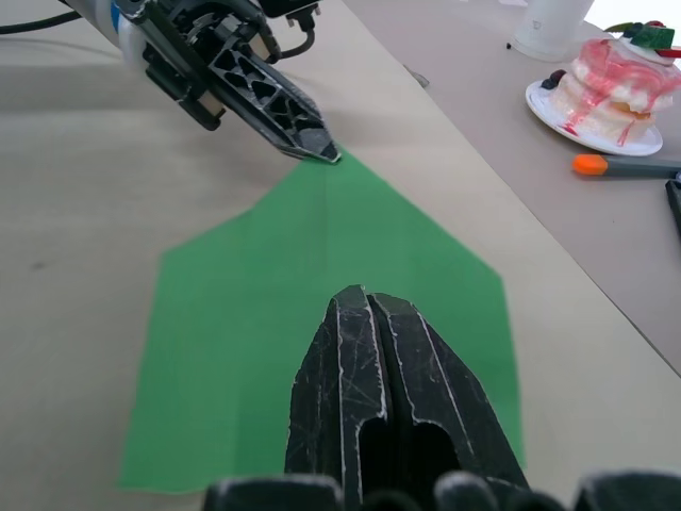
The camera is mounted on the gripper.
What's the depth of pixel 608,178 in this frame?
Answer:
13.2 in
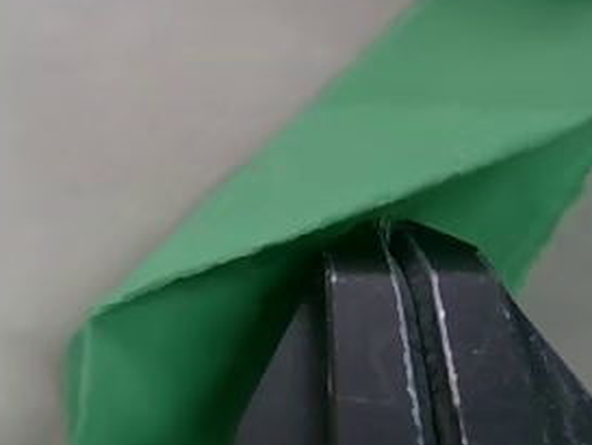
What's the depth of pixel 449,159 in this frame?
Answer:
4.2 in
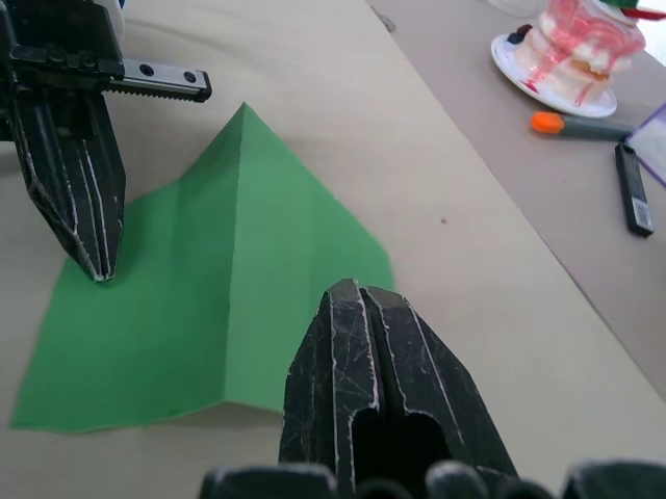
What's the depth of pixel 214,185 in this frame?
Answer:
6.9 in
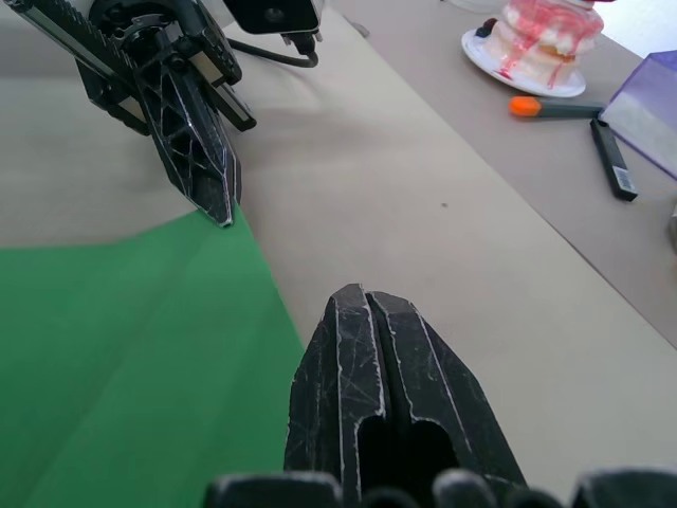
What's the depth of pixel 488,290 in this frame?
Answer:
8.0 in
